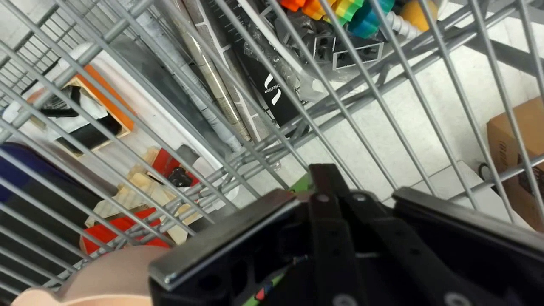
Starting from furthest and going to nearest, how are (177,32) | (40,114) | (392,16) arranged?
(177,32) > (392,16) > (40,114)

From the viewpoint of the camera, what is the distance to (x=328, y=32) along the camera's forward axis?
23.38 inches

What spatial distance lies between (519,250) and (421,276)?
42mm

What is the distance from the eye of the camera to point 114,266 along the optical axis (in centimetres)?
19.7

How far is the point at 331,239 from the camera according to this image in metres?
0.094

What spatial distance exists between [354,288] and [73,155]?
2.324ft

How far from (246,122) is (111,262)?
61.9 centimetres

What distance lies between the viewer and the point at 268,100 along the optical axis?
706 mm

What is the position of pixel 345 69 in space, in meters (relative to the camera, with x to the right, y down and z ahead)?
(0.152, -0.176, 0.647)

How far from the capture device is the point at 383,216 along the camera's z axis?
0.382 feet

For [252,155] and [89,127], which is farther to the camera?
[89,127]

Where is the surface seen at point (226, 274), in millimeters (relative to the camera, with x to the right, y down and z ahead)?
(-15, 40, 104)

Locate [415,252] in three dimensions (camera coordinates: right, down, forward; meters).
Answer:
(0.041, 0.029, 0.090)

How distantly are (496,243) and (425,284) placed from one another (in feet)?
0.150

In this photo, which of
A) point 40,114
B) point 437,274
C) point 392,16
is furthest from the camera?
point 392,16

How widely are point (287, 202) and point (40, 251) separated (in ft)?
0.728

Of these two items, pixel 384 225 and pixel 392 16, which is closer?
pixel 384 225

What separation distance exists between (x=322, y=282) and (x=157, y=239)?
20.5 cm

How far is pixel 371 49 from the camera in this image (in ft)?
2.094

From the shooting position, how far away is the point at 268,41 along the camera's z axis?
2.027 feet

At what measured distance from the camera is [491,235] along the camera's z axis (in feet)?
0.348

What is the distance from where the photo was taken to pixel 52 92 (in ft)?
0.570

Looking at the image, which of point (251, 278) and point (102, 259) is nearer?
point (251, 278)
